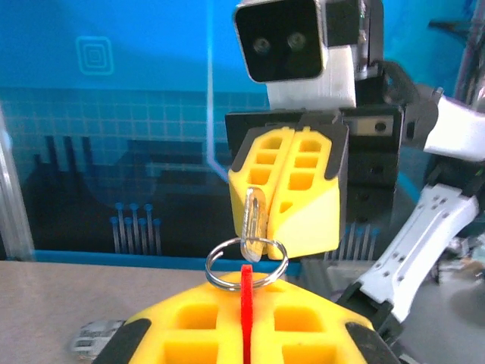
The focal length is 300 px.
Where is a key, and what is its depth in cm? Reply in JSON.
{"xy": [255, 216], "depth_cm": 11.0}
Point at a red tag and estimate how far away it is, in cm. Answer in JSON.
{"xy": [246, 271], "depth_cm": 8.7}
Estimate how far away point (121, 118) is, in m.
0.66
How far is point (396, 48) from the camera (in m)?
0.58
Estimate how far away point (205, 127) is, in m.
0.65
